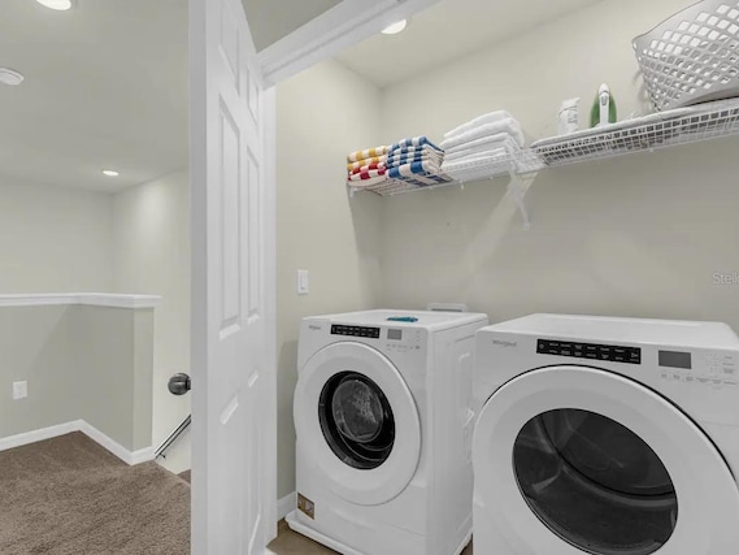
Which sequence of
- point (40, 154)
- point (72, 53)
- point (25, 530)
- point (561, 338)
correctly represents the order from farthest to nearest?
1. point (40, 154)
2. point (72, 53)
3. point (25, 530)
4. point (561, 338)

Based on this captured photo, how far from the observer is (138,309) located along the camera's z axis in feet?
8.05

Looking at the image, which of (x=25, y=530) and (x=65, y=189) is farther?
(x=65, y=189)

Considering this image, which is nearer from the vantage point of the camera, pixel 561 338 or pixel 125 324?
pixel 561 338

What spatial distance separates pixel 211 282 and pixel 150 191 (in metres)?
4.67

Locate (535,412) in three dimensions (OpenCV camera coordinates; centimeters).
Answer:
(45, 37, 109)

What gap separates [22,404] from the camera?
2736mm

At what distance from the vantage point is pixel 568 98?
1.85 meters

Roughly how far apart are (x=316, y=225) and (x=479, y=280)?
90 cm

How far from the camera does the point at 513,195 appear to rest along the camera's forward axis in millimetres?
1951

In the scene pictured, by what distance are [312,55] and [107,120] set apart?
8.24 ft

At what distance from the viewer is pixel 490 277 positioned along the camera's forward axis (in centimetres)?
208

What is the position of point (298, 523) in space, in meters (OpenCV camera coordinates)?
(-0.31, 1.07, 1.74)

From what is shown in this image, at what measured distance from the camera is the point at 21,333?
9.03ft

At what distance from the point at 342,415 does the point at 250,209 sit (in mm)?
929

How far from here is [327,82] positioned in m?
2.12

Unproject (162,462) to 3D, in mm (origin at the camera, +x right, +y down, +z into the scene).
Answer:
(-1982, 1768, 3798)

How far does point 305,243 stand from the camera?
1.95 metres

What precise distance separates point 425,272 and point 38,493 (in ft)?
7.89

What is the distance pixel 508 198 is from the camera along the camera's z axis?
2.02m

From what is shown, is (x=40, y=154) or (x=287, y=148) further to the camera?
(x=40, y=154)

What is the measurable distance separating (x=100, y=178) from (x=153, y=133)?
187 cm

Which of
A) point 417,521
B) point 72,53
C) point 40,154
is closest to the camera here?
point 417,521
